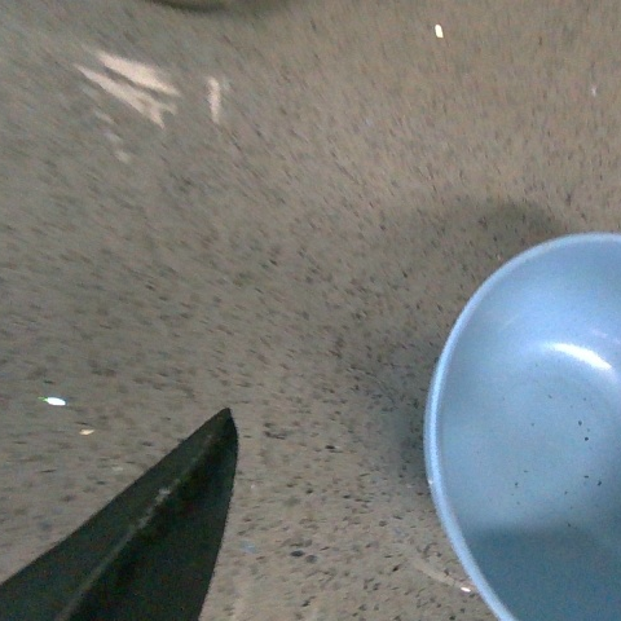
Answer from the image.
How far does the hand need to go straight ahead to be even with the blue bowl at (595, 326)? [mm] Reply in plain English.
For the fingertips to be even with the blue bowl at (595, 326), the arm must advance 97 millimetres.
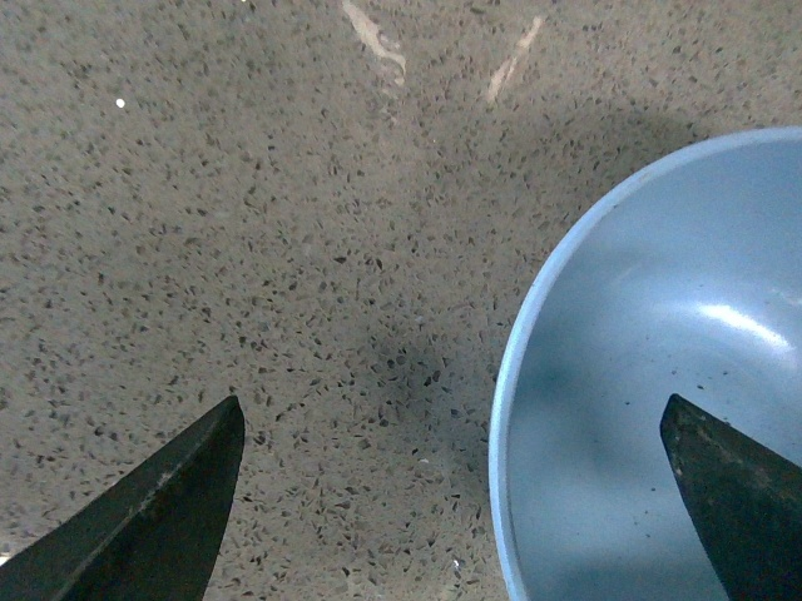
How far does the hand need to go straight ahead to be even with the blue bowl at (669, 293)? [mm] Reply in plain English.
For the fingertips to be even with the blue bowl at (669, 293), the arm must advance 50 millimetres.
